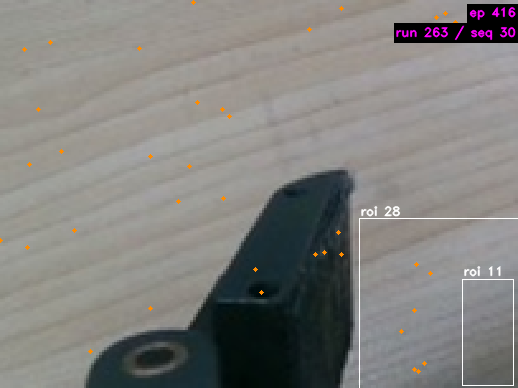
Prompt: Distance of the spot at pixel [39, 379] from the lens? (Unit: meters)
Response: The camera is 0.159 m from the spot at pixel [39, 379].

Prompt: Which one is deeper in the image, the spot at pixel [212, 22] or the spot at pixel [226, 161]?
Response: The farther one is the spot at pixel [212, 22].

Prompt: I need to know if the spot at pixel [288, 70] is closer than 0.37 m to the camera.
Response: Yes.

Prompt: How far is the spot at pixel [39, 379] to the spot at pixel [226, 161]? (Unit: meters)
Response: 0.061 m or so.

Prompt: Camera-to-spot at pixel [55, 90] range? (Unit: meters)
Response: The depth is 0.209 m.

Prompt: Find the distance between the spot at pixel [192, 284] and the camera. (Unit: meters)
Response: Depth: 0.163 m.

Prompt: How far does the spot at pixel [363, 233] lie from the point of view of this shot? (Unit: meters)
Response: Around 0.161 m.

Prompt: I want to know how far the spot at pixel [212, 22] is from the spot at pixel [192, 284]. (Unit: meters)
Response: It comes to 0.083 m.

